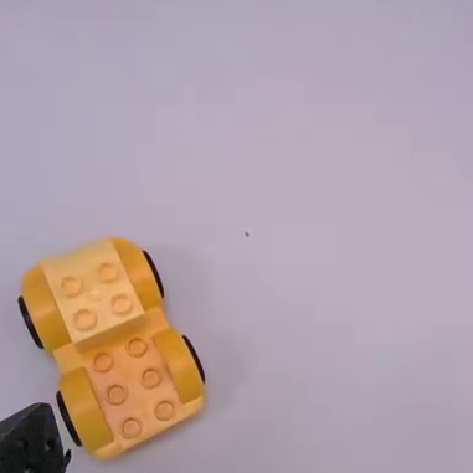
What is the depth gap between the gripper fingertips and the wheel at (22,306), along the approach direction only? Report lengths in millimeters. Approx. 111 millimeters.
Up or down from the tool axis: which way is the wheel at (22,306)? Down.
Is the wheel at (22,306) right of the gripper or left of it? Left.
